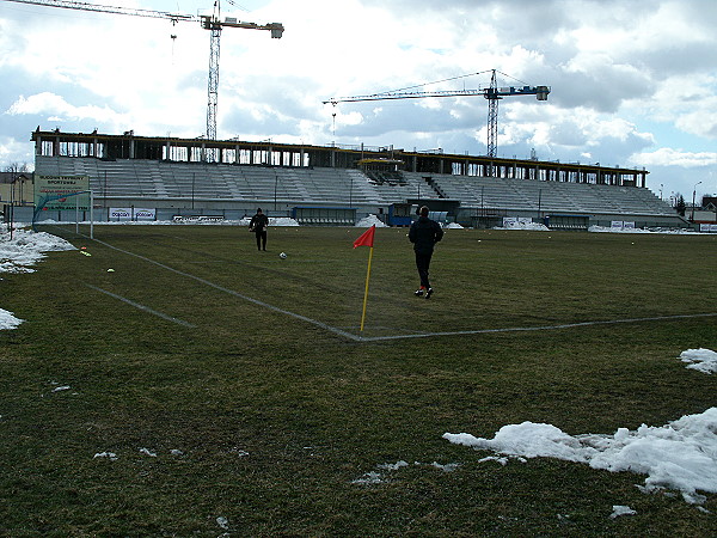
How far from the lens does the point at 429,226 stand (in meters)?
14.5

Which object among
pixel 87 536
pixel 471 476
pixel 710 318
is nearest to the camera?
pixel 87 536

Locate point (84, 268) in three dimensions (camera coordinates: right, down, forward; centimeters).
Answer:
(-770, -2, 1889)

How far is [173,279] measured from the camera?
16688 millimetres

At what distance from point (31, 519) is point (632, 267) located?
23.0 m

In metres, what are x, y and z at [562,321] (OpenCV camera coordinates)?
(3.42, 0.87, 11.30)

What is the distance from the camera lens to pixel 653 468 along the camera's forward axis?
15.4 feet

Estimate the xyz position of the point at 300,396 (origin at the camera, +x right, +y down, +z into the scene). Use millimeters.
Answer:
(-559, 1228, 6488)

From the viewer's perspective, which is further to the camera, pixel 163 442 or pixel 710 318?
pixel 710 318

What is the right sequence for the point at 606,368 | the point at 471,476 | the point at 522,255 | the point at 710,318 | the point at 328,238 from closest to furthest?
the point at 471,476
the point at 606,368
the point at 710,318
the point at 522,255
the point at 328,238

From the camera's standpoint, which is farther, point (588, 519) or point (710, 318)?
point (710, 318)

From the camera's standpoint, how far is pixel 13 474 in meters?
4.52

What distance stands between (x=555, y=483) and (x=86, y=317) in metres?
8.41

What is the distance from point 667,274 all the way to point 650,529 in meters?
19.0

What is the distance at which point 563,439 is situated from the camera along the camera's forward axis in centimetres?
526

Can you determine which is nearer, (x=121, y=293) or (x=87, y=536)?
(x=87, y=536)

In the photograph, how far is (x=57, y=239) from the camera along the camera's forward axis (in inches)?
1107

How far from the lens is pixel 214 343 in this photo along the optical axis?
351 inches

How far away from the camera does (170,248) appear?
28.6 metres

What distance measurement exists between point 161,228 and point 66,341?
44232 mm

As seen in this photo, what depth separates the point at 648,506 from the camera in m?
4.19

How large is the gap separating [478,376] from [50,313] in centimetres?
726

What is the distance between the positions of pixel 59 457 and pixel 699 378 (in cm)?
640
